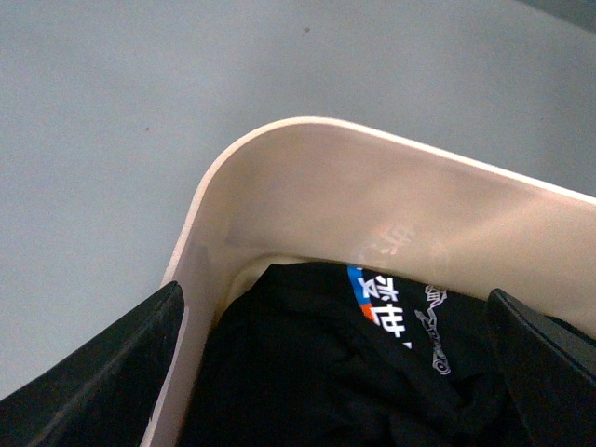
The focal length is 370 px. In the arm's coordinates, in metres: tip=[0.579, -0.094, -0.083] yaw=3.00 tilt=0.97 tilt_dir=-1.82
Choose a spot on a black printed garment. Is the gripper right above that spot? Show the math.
Black printed garment: at (298, 372)
Spot straight below the gripper: (264, 363)
Offset right in the picture ≈ 0.026 m
Offset up in the picture ≈ -0.005 m
Picture right, in the arm's axes = (cos(yaw), sin(yaw)) = (cos(3.00), sin(3.00)) = (-0.990, 0.141)
Picture up, in the arm's axes = (-sin(yaw), cos(yaw)) = (-0.141, -0.990)
Move = offset right × picture right + offset up × picture up = 0.026 × (-0.990, 0.141) + (-0.005) × (-0.141, -0.990) = (-0.025, 0.009) m
New position = tip + move = (0.579, -0.094) + (-0.025, 0.009) = (0.554, -0.085) m
Length of the move = √((-0.025)² + 0.009²) = 0.027 m
Lined up (within 0.02 m)? 0.027 ≥ 0.02, so no
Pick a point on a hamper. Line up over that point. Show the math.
Hamper: at (373, 195)
Spot straight below the gripper: (264, 363)
Offset right in the picture ≈ 0.043 m
Offset up in the picture ≈ 0.076 m
Picture right, in the arm's axes = (cos(yaw), sin(yaw)) = (cos(3.00), sin(3.00)) = (-0.990, 0.141)
Picture up, in the arm's axes = (-sin(yaw), cos(yaw)) = (-0.141, -0.990)
Move = offset right × picture right + offset up × picture up = 0.043 × (-0.990, 0.141) + 0.076 × (-0.141, -0.990) = (-0.053, -0.069) m
New position = tip + move = (0.579, -0.094) + (-0.053, -0.069) = (0.526, -0.163) m
Length of the move = √((-0.053)² + (-0.069)²) = 0.087 m
Lined up before the move (within 0.02 m)? 0.087 ≥ 0.02, so no
